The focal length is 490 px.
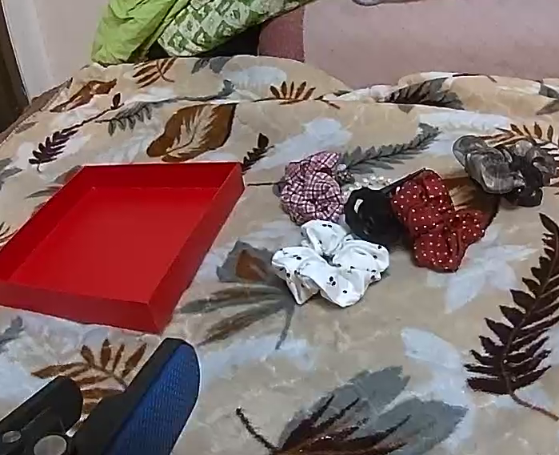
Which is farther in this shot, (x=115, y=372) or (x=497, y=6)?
(x=497, y=6)

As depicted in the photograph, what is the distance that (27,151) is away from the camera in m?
0.79

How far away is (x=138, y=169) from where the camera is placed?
0.61 meters

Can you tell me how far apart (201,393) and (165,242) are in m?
0.21

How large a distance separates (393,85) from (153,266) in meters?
0.47

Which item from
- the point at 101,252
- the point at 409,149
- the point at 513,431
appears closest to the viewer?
the point at 513,431

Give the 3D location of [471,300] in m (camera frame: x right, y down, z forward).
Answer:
(0.153, 0.061, 0.371)

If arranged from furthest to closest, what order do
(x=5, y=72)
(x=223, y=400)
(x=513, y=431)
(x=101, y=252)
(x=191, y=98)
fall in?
(x=5, y=72) > (x=191, y=98) > (x=101, y=252) > (x=223, y=400) > (x=513, y=431)

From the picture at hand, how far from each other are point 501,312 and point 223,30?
69.4cm

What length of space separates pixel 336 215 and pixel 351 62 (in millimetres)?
381

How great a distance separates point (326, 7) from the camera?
743 mm

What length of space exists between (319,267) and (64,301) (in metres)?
0.24

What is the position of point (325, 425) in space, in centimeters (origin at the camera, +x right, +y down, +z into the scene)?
(2.4, 12.6, 29.4)

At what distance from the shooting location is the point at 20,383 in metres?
0.37

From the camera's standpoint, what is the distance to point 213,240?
19.94 inches

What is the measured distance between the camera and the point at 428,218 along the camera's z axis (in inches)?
15.97

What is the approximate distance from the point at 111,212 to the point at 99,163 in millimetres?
170

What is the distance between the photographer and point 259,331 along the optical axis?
15.00 inches

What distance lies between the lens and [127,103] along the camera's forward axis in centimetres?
84.1

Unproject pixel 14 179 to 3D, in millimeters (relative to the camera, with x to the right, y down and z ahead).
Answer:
(-446, -70, 729)

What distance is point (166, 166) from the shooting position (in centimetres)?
59.6

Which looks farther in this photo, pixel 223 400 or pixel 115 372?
pixel 115 372

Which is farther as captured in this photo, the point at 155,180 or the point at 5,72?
the point at 5,72
